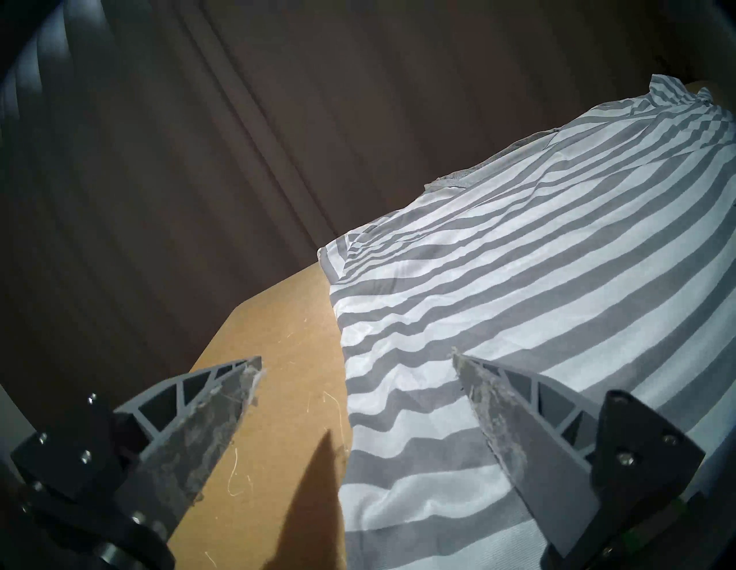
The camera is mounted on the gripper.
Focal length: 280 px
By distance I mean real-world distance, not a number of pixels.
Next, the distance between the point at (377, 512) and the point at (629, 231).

~19.8 centimeters

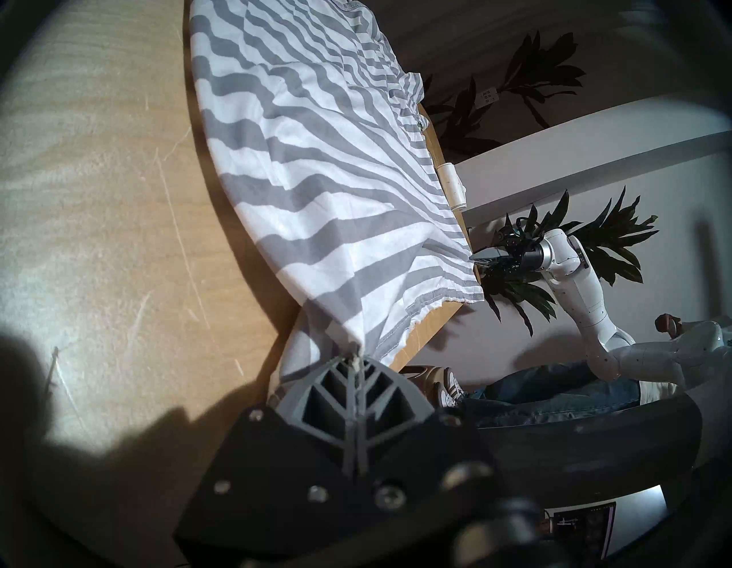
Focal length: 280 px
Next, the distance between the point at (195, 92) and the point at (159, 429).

~13.4 centimeters

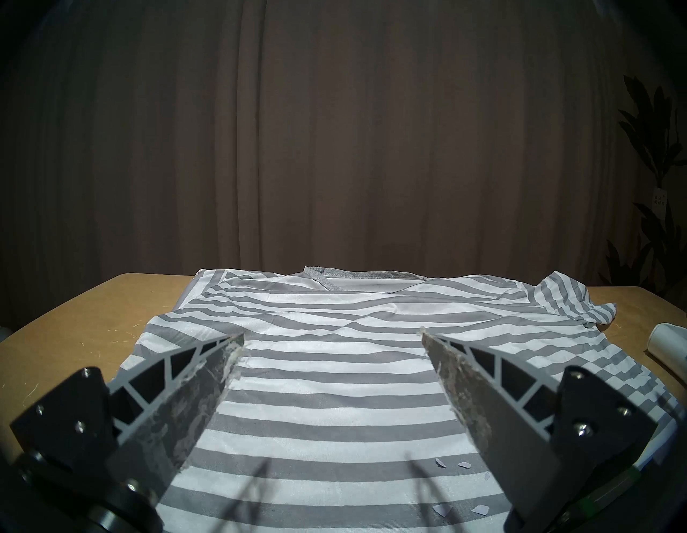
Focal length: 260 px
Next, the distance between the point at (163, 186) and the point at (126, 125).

~30.4 centimeters

